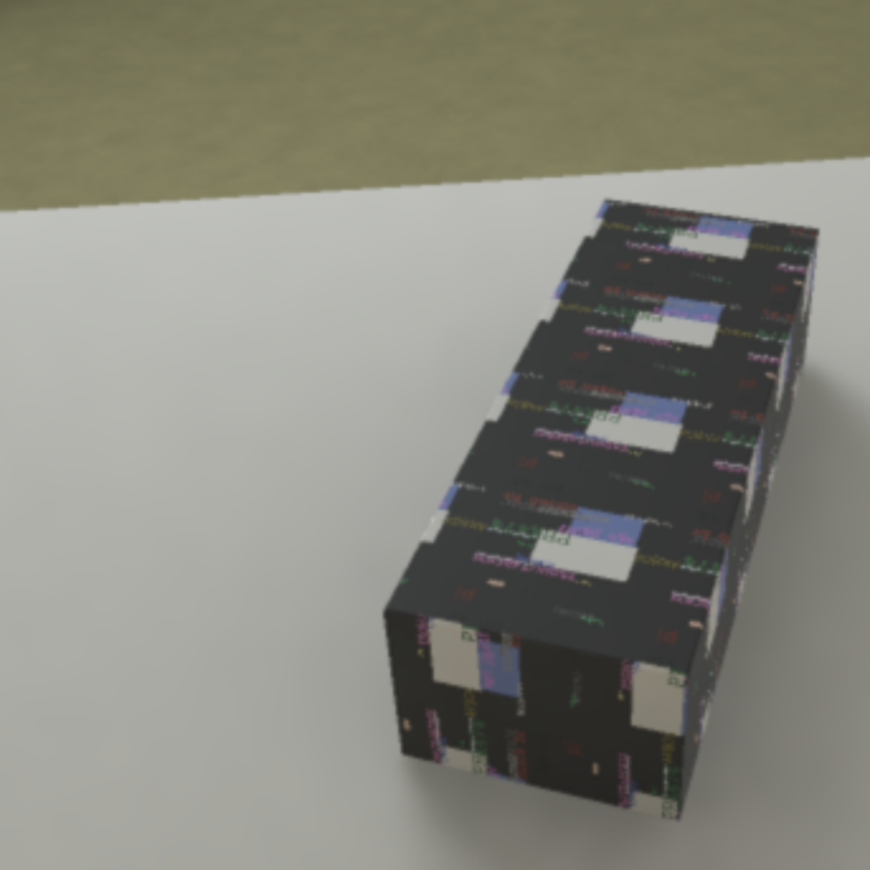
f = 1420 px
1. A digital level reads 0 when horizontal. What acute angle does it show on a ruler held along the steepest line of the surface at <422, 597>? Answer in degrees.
~0 degrees
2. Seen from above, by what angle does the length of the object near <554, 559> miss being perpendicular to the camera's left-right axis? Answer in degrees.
~24 degrees
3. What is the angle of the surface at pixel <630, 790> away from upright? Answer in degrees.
~0 degrees
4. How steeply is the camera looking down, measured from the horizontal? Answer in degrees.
~40 degrees
